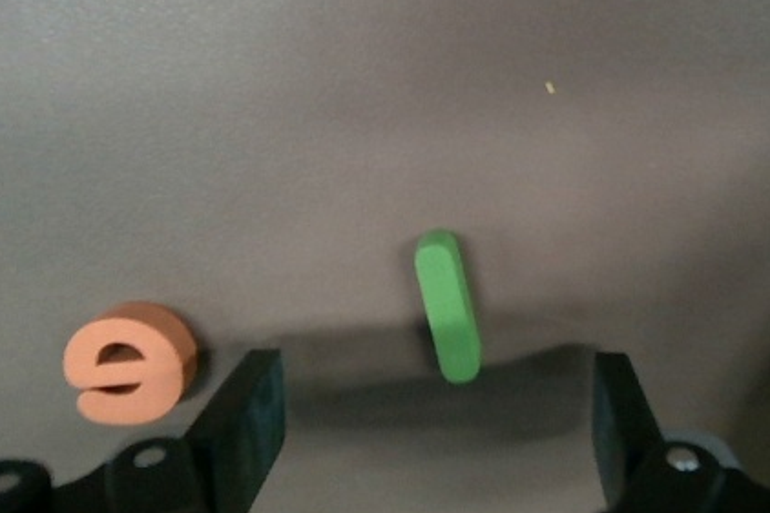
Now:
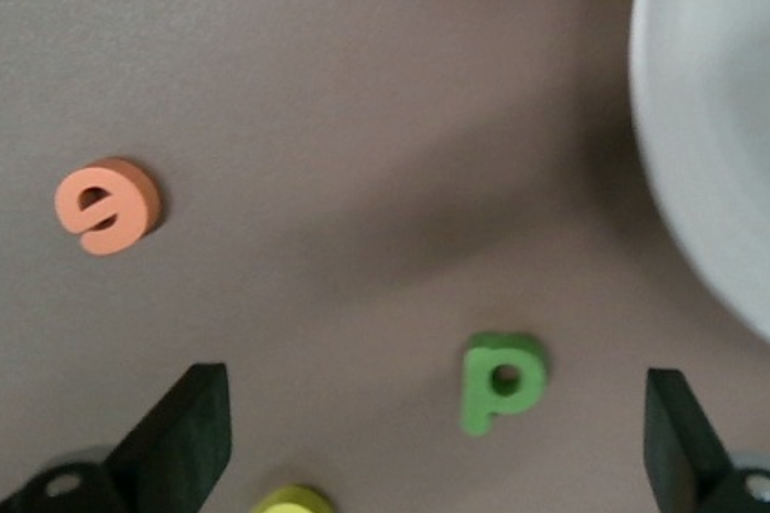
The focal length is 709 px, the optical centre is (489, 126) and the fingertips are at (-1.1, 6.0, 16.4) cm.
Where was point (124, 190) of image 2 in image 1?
[160, 355]
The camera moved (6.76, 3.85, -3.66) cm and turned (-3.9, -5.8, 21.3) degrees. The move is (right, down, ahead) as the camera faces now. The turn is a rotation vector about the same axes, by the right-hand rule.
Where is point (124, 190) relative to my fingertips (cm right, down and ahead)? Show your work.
Same point in image 1: (160, 355)
Lens distortion: small
With the camera's turn undone = (160, 355) rotated by (3.9, 5.8, -21.3) degrees = (338, 381)
Disparity in x = 338 - 124 = 214 px
Pixels from centre = 338 - 489 = -151 px
Depth = (focal length * move right - pixels from centre * move ahead) / disparity = (709 * 6.76 - (-151) * (-3.66)) / 214 = (4792.84 - 552.66) / 214 = 4240.18 / 214 = 19.8 cm
Right of the camera = (x - centre x) * depth / focal length = (124 - 489) * 19.8 / 709 = -10.2 cm
Down from the camera = (y - centre y) * depth / focal length = (190 - 126) * 19.8 / 709 = 1.8 cm
From the fingertips = (right, down, depth) - fingertips = (-10.2, 1.8, 19.8) - (-1.1, 6.0, 16.4) = (-9.1, -4.2, 3.4) cm
Would the fingertips close on that exact spot? no
